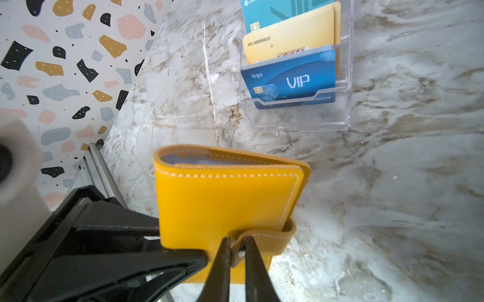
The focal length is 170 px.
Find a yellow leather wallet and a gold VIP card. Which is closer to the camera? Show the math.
Yellow leather wallet: at (225, 192), depth ~ 7.9 cm
Gold VIP card: at (310, 30), depth ~ 15.0 cm
Comparison: 7.9 < 15.0
Answer: yellow leather wallet
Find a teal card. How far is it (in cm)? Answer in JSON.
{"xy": [264, 13], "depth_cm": 17.2}
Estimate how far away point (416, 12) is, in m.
0.157
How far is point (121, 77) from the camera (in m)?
0.461
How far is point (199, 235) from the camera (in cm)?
9.6
